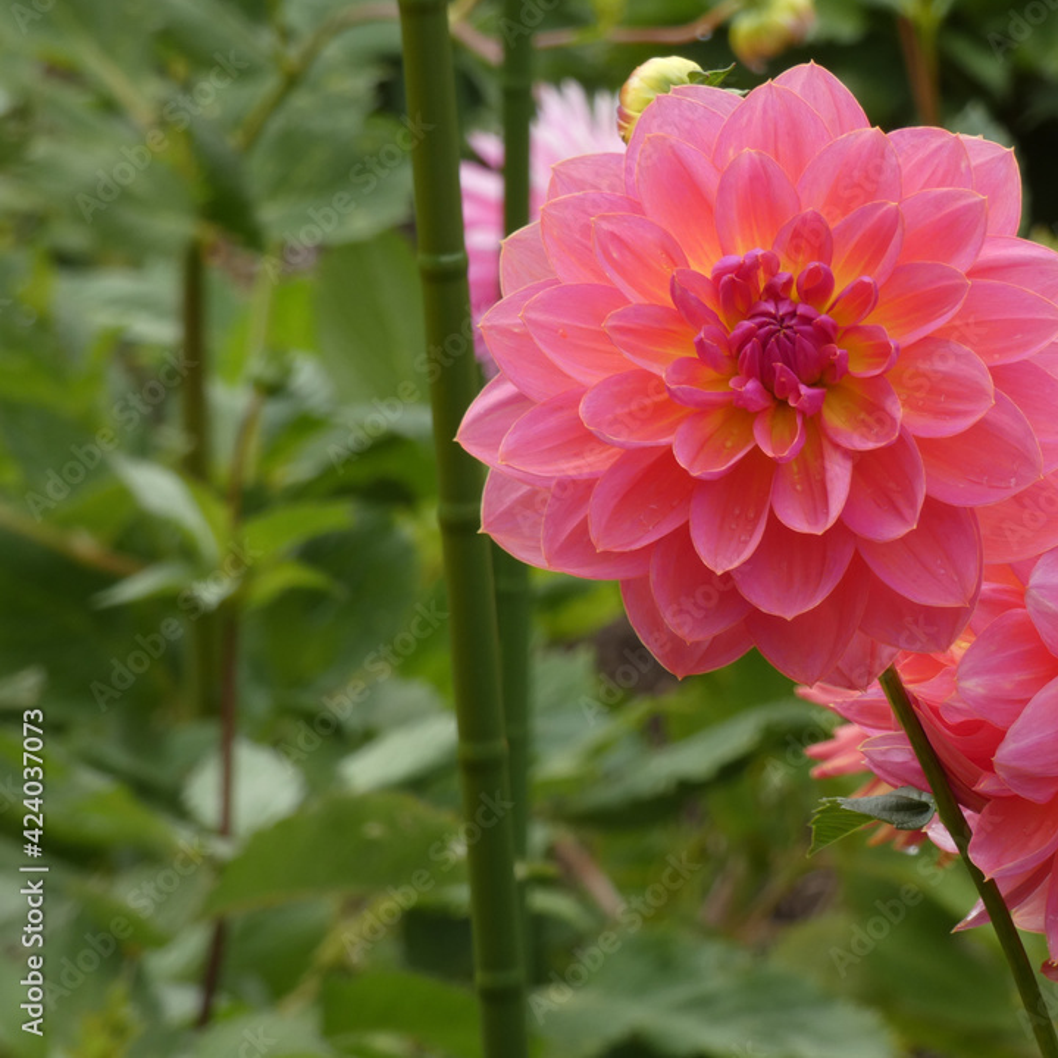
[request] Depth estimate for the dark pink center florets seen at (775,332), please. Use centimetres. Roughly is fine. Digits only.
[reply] 37
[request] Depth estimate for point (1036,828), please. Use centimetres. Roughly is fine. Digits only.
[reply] 37
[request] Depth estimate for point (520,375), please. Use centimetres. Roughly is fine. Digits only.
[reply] 37
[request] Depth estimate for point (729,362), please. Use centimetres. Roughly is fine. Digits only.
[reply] 37
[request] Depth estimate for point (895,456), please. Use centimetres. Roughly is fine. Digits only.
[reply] 37
